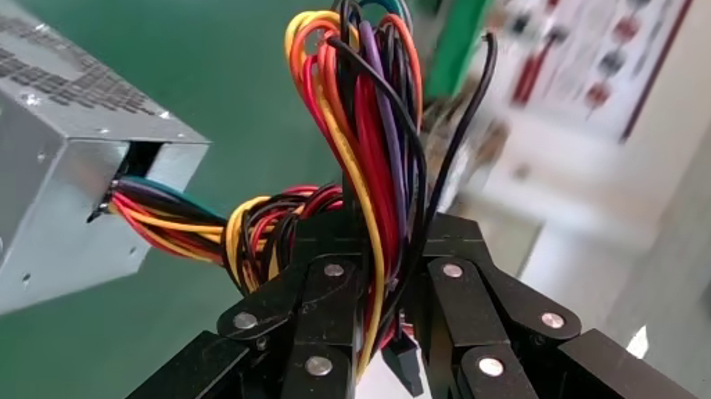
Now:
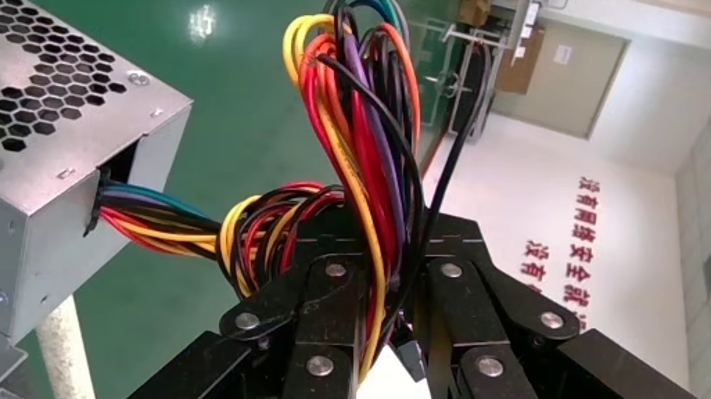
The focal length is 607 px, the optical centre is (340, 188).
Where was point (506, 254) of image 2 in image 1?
out of view
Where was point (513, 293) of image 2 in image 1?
on the gripper
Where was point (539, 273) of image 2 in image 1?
out of view
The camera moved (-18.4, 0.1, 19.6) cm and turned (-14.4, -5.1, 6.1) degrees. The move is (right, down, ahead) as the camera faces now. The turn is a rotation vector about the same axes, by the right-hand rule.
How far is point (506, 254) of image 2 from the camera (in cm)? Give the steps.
Match in image 1: out of view, so can't triangulate
Estimated depth ≈ 645.5 cm
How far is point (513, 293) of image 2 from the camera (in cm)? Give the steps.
Match in image 1: it moves with the camera, so can't triangulate
Estimated depth ≈ 10.9 cm
